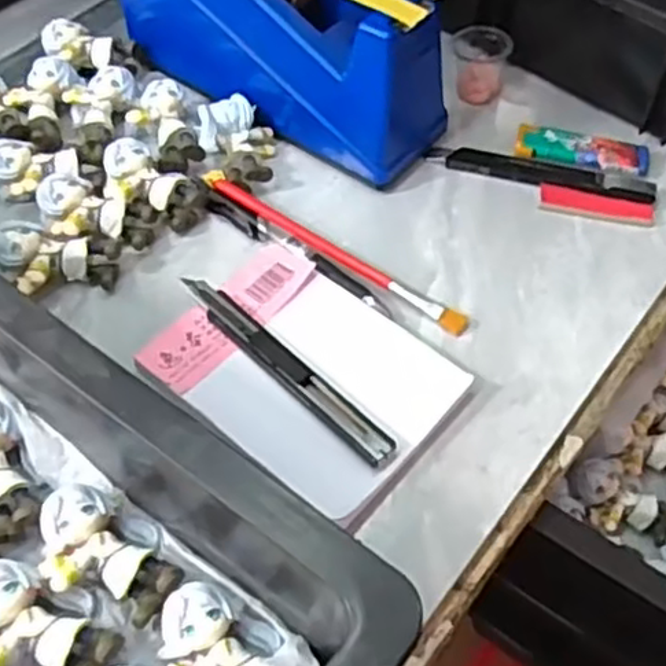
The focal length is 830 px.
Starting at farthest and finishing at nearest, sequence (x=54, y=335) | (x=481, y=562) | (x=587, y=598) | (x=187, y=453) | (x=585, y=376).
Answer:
(x=587, y=598), (x=585, y=376), (x=481, y=562), (x=54, y=335), (x=187, y=453)

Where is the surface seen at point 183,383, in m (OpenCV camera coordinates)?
(-0.069, 0.023, 0.390)

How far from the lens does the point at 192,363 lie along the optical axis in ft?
1.304

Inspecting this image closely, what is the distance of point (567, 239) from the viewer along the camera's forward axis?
0.455m

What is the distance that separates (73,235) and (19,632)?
0.655ft

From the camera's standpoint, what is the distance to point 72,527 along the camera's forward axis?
33.1 cm

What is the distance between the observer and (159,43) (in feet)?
1.709

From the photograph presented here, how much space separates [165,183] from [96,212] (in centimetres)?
3.9

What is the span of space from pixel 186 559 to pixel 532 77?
0.372 meters

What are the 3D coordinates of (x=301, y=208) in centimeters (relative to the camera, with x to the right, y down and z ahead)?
(-1.8, -7.0, 46.6)

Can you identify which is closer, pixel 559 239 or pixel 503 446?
pixel 503 446

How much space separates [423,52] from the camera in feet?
1.425

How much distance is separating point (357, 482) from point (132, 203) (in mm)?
197

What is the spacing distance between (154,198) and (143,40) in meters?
0.134

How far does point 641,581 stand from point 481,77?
30.8 centimetres

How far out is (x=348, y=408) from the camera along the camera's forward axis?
0.377 m

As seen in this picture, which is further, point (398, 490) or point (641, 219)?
point (641, 219)

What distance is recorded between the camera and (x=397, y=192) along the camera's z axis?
47.6 cm

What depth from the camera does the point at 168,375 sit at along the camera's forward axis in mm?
391

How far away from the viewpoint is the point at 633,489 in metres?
0.494

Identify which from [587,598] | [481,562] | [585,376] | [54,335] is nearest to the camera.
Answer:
[54,335]

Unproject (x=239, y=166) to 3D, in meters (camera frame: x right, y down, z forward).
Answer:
(-0.052, -0.094, 0.468)

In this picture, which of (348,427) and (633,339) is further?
(633,339)
